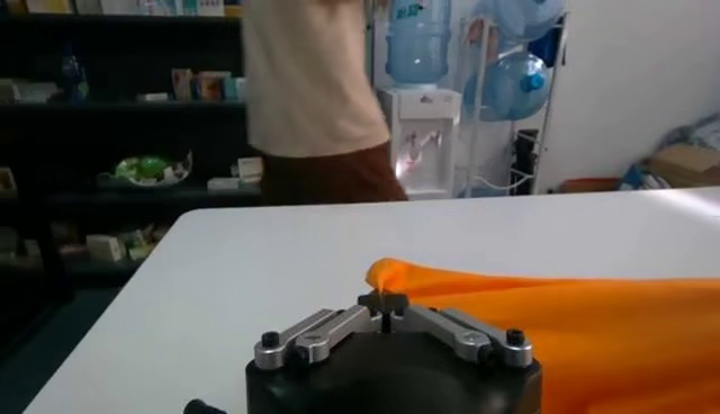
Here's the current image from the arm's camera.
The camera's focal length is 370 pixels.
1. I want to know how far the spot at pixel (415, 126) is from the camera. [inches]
Roughly 60 in
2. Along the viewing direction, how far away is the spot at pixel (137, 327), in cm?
Roughly 35 cm
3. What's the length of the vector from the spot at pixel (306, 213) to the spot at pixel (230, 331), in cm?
Roughly 27 cm
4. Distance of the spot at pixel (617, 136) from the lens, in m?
Roughly 2.11 m
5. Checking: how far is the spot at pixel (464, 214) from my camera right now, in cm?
Roughly 59 cm
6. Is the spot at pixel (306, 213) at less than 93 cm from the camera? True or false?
True
